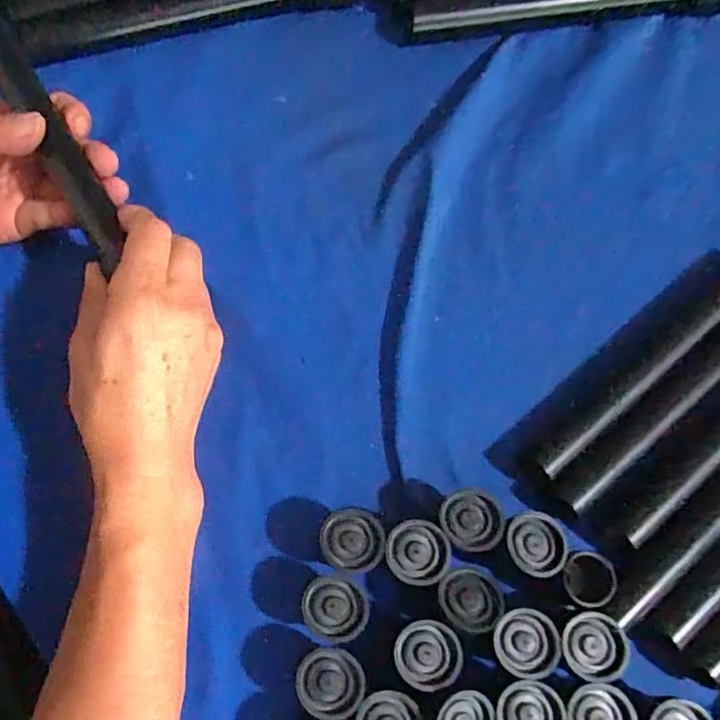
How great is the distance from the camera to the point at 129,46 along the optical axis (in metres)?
0.424

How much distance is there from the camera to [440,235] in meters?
0.422

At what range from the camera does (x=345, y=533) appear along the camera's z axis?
31.0 centimetres

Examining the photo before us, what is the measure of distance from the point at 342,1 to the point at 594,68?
193 mm

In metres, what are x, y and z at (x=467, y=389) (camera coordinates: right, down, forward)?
(0.065, 0.024, 0.395)

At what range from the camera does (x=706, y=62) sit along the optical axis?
52.1 cm

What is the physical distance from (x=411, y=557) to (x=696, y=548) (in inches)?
6.58

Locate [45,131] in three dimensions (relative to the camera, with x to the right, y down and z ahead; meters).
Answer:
(-0.178, -0.125, 0.314)

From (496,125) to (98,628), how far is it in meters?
0.421

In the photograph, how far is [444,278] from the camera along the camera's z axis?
416 mm

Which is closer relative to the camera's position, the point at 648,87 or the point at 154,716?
the point at 154,716

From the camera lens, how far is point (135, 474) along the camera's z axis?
258 mm

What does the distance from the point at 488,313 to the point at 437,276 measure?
0.042 m

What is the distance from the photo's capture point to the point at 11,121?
300 millimetres

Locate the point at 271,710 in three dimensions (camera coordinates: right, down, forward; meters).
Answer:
(-0.050, 0.197, 0.290)

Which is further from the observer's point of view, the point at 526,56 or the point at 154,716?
the point at 526,56

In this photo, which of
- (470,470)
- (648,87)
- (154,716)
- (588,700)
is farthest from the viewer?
(648,87)

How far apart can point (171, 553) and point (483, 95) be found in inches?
15.12

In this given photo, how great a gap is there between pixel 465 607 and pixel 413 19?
41.4 cm

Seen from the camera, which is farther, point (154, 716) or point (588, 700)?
point (588, 700)

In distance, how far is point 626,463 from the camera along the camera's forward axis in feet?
1.229

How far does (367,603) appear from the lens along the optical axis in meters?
0.301

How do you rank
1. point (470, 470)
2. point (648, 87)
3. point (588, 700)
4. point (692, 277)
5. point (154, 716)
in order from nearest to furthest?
point (154, 716) → point (588, 700) → point (470, 470) → point (692, 277) → point (648, 87)
